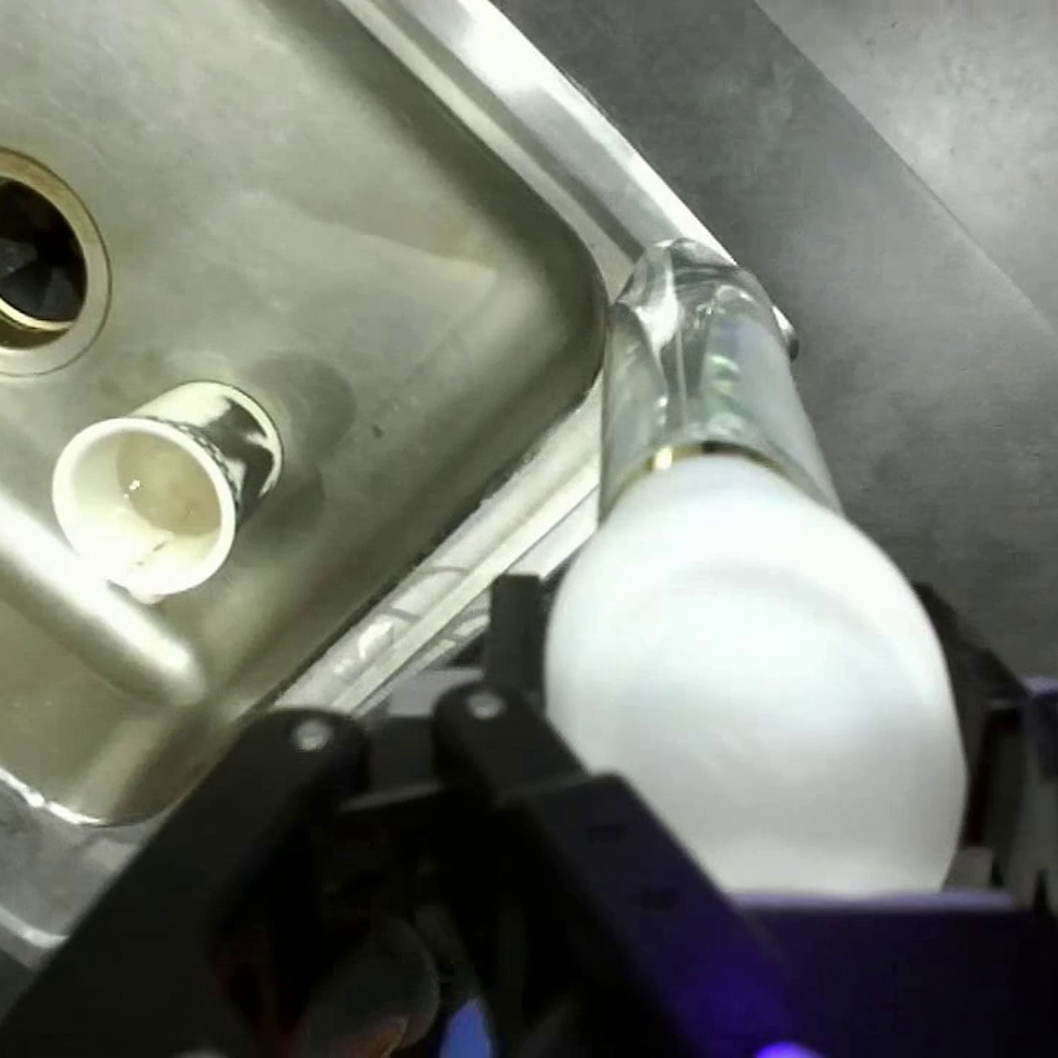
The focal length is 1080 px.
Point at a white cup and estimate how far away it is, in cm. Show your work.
Location: (165, 472)
Opposite edges: (67, 539), (280, 445)
Apparent size = √((280 - 67)² + (539 - 445)²) = 233 px
Real size ≈ 10.9 cm
Depth = focal length × real size / apparent size = 1080 × 10.9 / 233 = 50.5 cm
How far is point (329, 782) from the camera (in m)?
0.107
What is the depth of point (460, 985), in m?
0.432
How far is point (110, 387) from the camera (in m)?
0.561
